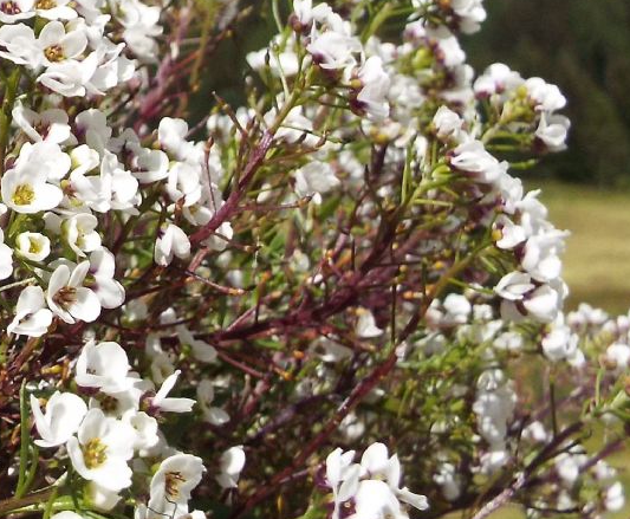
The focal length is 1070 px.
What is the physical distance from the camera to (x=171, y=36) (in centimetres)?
133

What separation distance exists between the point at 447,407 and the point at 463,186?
0.29 m

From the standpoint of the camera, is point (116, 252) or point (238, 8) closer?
point (116, 252)

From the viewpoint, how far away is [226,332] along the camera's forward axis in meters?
0.91

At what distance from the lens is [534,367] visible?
143 centimetres

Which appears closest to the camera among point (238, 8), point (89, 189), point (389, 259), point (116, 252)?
point (89, 189)

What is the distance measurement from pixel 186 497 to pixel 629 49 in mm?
47738

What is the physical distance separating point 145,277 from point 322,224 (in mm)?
351

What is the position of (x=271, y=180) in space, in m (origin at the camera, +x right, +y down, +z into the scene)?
(-0.04, -0.08, 1.04)

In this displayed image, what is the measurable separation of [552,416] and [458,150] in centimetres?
29

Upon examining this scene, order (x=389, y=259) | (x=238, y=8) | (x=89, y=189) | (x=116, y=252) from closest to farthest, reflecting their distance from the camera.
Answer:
(x=89, y=189)
(x=116, y=252)
(x=389, y=259)
(x=238, y=8)

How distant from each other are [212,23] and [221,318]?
366 millimetres

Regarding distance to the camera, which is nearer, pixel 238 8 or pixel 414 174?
pixel 414 174

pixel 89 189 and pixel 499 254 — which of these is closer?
pixel 89 189

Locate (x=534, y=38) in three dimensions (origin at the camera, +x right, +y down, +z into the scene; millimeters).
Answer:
(8946, -8979, 45353)

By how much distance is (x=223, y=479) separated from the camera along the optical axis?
0.80 m

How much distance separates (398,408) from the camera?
1.03 m

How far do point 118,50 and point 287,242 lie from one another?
1.21 ft

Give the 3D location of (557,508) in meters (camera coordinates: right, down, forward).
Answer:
(0.26, 0.27, 1.15)

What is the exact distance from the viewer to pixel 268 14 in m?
1.14

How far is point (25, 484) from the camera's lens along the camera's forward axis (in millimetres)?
595

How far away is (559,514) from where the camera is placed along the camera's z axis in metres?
1.13

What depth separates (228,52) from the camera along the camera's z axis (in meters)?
1.49
